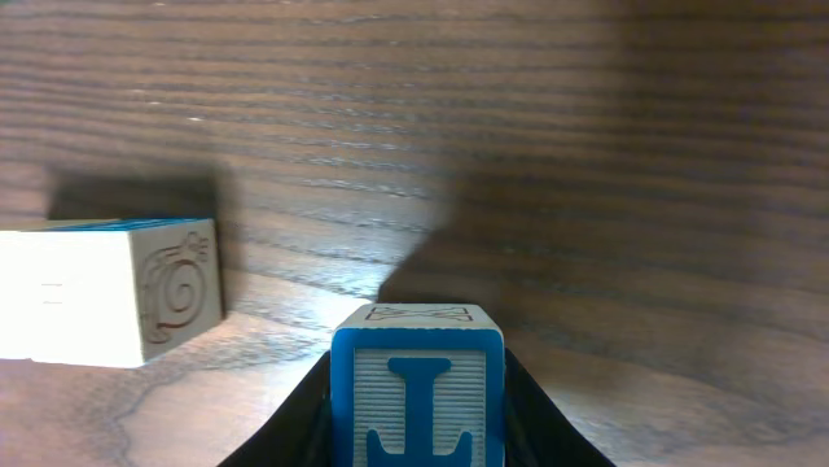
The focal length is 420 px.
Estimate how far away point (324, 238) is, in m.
0.110
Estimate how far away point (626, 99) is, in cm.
9.2
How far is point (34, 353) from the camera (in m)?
0.096
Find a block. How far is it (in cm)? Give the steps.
Location: (416, 352)
Opposite edges: (332, 385), (503, 385)
Size in pixels = 503 − 332 = 171 px
Actual size ≈ 3.0 cm
Depth = focal length × actual size ÷ size in pixels = 420 × 3.0 ÷ 171 = 7.4 cm
